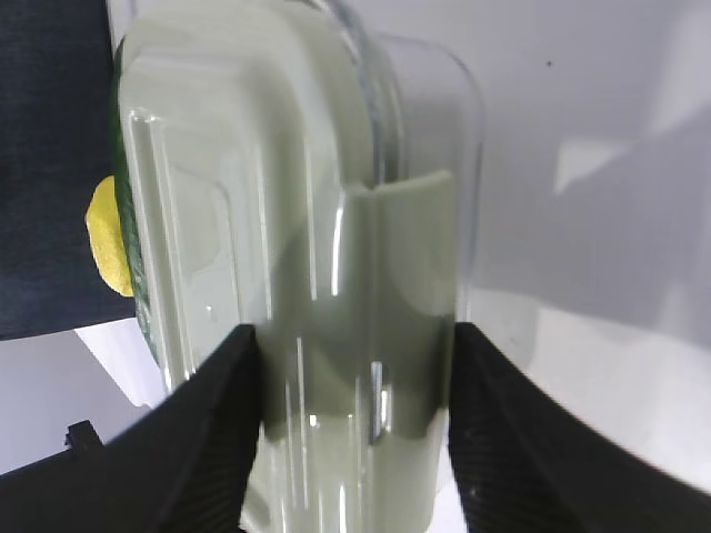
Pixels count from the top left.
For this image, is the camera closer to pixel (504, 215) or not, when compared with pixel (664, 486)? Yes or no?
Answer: no
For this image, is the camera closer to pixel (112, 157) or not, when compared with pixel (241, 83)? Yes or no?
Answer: no
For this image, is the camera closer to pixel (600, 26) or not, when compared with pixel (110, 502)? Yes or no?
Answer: no
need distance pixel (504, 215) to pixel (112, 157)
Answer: 11.7 in
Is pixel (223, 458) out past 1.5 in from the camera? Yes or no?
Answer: yes
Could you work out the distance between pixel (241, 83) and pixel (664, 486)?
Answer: 3.4 in
